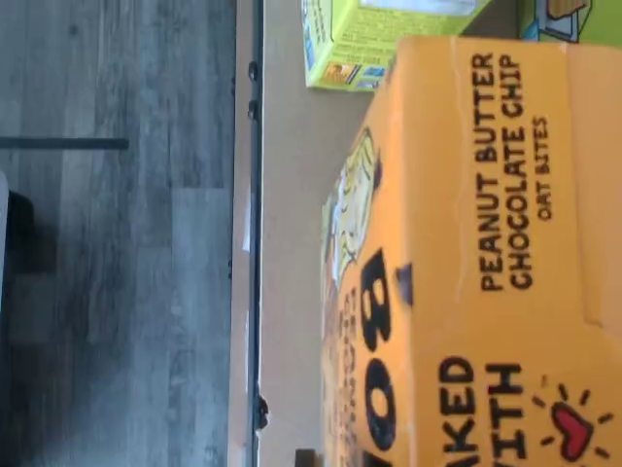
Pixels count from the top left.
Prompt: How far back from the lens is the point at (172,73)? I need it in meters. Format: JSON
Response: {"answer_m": 1.018}

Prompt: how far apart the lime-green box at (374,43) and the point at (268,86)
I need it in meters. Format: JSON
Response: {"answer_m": 0.060}

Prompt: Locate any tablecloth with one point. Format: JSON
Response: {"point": null}

